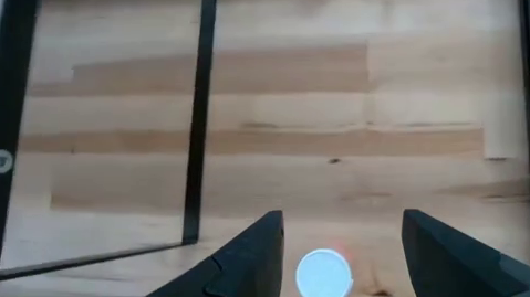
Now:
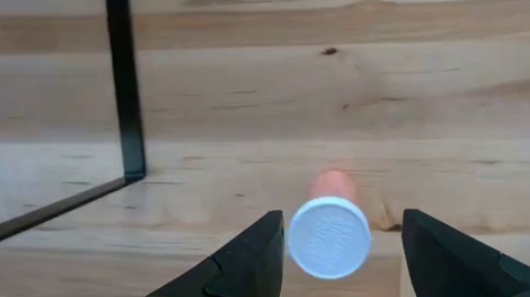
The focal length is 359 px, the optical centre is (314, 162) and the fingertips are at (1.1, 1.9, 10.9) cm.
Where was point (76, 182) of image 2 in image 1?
[146, 243]
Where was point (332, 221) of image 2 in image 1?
[326, 264]
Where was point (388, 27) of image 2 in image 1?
[374, 146]
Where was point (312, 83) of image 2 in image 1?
[321, 181]
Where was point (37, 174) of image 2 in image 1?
[118, 235]
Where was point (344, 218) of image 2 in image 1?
[335, 262]
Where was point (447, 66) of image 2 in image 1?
[415, 173]
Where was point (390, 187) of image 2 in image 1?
[374, 259]
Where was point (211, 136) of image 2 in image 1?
[248, 215]
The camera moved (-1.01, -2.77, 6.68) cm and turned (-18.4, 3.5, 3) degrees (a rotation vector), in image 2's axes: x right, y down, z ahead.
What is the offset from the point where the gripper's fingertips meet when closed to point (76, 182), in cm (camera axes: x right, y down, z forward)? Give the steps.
Match in image 1: (146, 243)
Lens distortion: small
Corrected for the turn = (146, 243) rotated by (18.4, -3.5, -3) degrees = (124, 136)
Shift in x = 124 - 76 = 48 px
Pixels from centre = 124 - 314 = -190 px
Depth = (focal length × move right - pixels from centre × move ahead) / shift = (359 × (-1.01) - (-190) × 6.68) / 48 = (-362.59 - (-1269.2)) / 48 = 906.61 / 48 = 18.9 cm
Right of the camera ≈ -12.7 cm
Down from the camera ≈ 1.1 cm
Offset = (right, down, depth) - fingertips = (-12.7, 1.1, 18.9) - (1.1, 1.9, 10.9) = (-13.8, -0.8, 8.0) cm
Is that point where the fingertips would close? no
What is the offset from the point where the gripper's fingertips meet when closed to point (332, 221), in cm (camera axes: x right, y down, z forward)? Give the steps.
Match in image 1: (326, 264)
Lens distortion: small
Corrected for the turn = (326, 264) rotated by (18.4, -3.5, -3) degrees = (306, 146)
Shift in y = 146 - 221 = -75 px
Pixels from centre = 146 - 162 = -16 px
Depth = (focal length × move down - pixels from centre × move ahead) / shift = (359 × (-2.77) - (-16) × 6.68) / (-75) = (-994.43 - (-106.88)) / (-75) = -887.55 / (-75) = 11.8 cm
Right of the camera = (x - centre x) × depth / focal length = (332 - 314) × 11.8 / 359 = 0.6 cm
Down from the camera = (y - centre y) × depth / focal length = (221 - 162) × 11.8 / 359 = 1.9 cm
Offset = (right, down, depth) - fingertips = (0.6, 1.9, 11.8) - (1.1, 1.9, 10.9) = (-0.5, 0.0, 0.9) cm
Is that point where the fingertips would close? maybe
